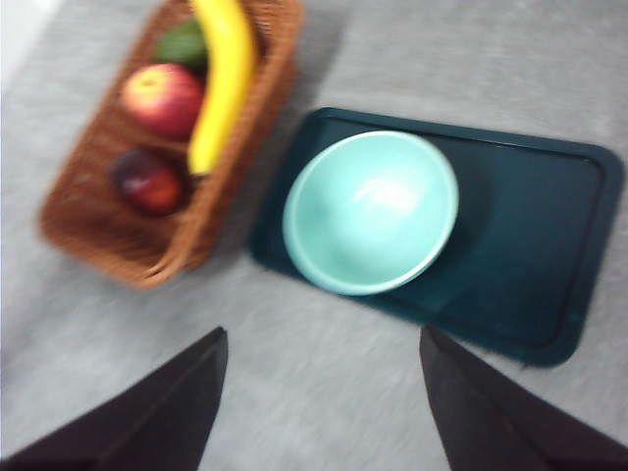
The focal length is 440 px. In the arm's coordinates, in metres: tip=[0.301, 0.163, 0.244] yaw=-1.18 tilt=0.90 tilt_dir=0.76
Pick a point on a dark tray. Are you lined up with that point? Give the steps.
Dark tray: at (511, 280)
Where the gripper would land, going straight down: (452, 403)
Gap right in the image ≈ 0.051 m
Gap up in the image ≈ 0.080 m
Image right, in the arm's axes = (cos(yaw), sin(yaw)) = (cos(-1.18), sin(-1.18)) = (0.381, -0.925)
Image up, in the arm's axes = (-sin(yaw), cos(yaw)) = (0.925, 0.381)
Move = gap right × image right + gap up × image up = 0.051 × (0.381, -0.925) + 0.080 × (0.925, 0.381) = (0.093, -0.017) m
Goal = tip + move = (0.301, 0.163) + (0.093, -0.017) = (0.394, 0.146) m
Distance to move = √(0.093² + (-0.017)²) = 0.095 m
Lined up (within 0.02 m)? 0.095 ≥ 0.02, so no
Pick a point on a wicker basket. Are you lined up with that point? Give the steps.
Wicker basket: at (85, 220)
Where the gripper would land, going straight down: (452, 403)
Gap right in the image ≈ -0.335 m
Gap up in the image ≈ 0.181 m
Image right, in the arm's axes = (cos(yaw), sin(yaw)) = (cos(-1.18), sin(-1.18)) = (0.381, -0.925)
Image up, in the arm's axes = (-sin(yaw), cos(yaw)) = (0.925, 0.381)
Move = gap right × image right + gap up × image up = -0.335 × (0.381, -0.925) + 0.181 × (0.925, 0.381) = (0.040, 0.379) m
Goal = tip + move = (0.301, 0.163) + (0.040, 0.379) = (0.341, 0.542) m
Distance to move = √(0.040² + 0.379²) = 0.381 m
Lined up (within 0.02 m)? 0.381 ≥ 0.02, so no
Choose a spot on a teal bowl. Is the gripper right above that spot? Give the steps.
Teal bowl: at (371, 208)
Where the gripper would land, going straight down: (452, 403)
Gap right in the image ≈ -0.045 m
Gap up in the image ≈ 0.151 m
Image right, in the arm's axes = (cos(yaw), sin(yaw)) = (cos(-1.18), sin(-1.18)) = (0.381, -0.925)
Image up, in the arm's axes = (-sin(yaw), cos(yaw)) = (0.925, 0.381)
Move = gap right × image right + gap up × image up = -0.045 × (0.381, -0.925) + 0.151 × (0.925, 0.381) = (0.123, 0.099) m
Goal = tip + move = (0.301, 0.163) + (0.123, 0.099) = (0.424, 0.262) m
Distance to move = √(0.123² + 0.099²) = 0.158 m
Lined up (within 0.02 m)? 0.158 ≥ 0.02, so no
